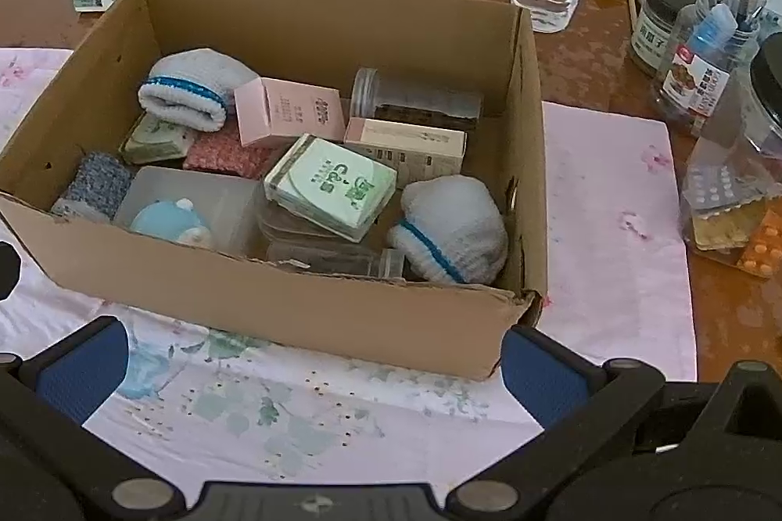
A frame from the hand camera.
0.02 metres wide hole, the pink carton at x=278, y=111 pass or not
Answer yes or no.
no
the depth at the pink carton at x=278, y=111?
14.3 inches
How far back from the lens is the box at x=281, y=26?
16.5 inches
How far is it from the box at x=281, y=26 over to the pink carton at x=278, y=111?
3.6 inches
